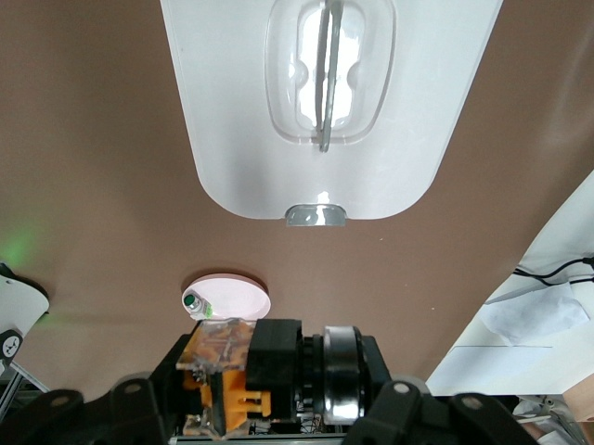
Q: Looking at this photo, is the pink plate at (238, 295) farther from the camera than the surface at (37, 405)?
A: Yes
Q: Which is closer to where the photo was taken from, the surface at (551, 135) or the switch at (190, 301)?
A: The surface at (551, 135)
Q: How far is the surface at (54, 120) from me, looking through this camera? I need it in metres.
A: Roughly 0.459 m
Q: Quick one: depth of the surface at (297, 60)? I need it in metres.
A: Roughly 0.273 m
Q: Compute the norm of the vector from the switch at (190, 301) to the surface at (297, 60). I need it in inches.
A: Roughly 23.7 in
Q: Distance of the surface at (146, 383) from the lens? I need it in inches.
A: Roughly 4.5 in
